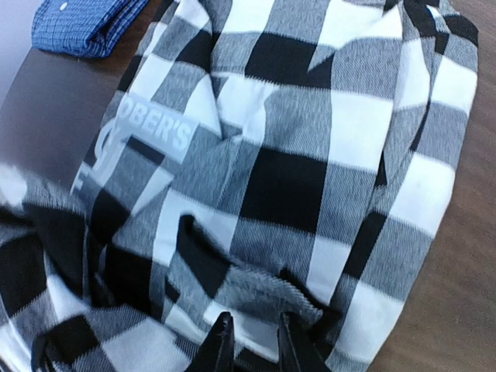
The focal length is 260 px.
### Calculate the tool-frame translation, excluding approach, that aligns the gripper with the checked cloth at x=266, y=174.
right by 0.006 m and up by 0.036 m

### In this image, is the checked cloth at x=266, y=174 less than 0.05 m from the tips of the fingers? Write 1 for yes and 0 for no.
0

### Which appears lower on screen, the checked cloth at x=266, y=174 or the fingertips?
the fingertips

